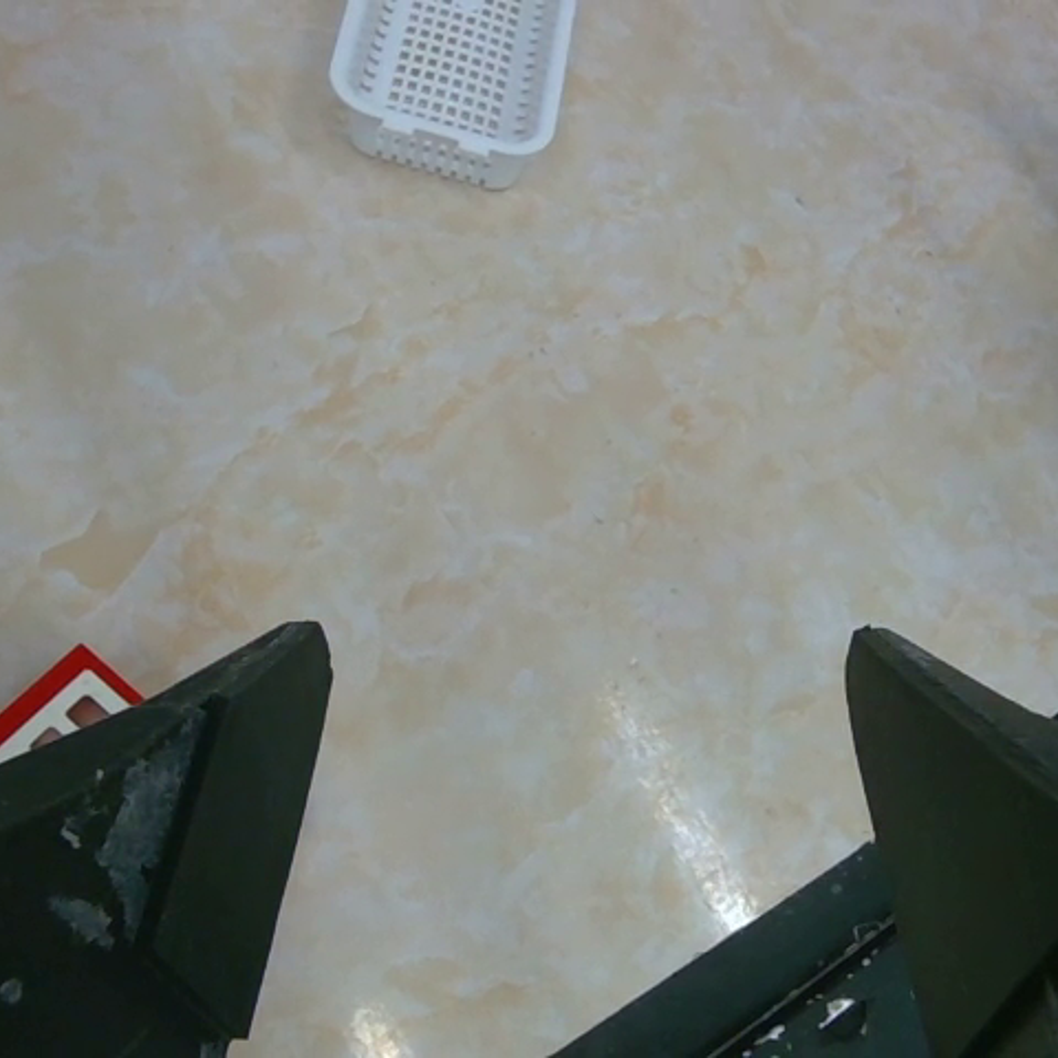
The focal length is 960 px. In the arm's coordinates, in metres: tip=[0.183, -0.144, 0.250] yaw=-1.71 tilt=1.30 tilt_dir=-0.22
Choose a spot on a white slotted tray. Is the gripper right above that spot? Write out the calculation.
White slotted tray: at (444, 65)
Spot straight below the gripper: (417, 830)
Error right in the picture ≈ -0.013 m (measured parallel to the ground, though from here the point appears right of the landing spot)
Error up in the picture ≈ 0.384 m
Picture right, in the arm's axes = (cos(yaw), sin(yaw)) = (cos(-1.71), sin(-1.71)) = (-0.139, -0.990)
Picture up, in the arm's axes = (-sin(yaw), cos(yaw)) = (0.990, -0.139)
Move = error right * picture right + error up * picture up = -0.013 * (-0.139, -0.990) + 0.384 * (0.990, -0.139) = (0.382, -0.041) m
Goal = tip + move = (0.183, -0.144) + (0.382, -0.041) = (0.565, -0.185) m
Distance to move = sqrt(0.382^2 + (-0.041)^2) = 0.384 m
Lined up (within 0.02 m)? 0.384 >= 0.02, so no
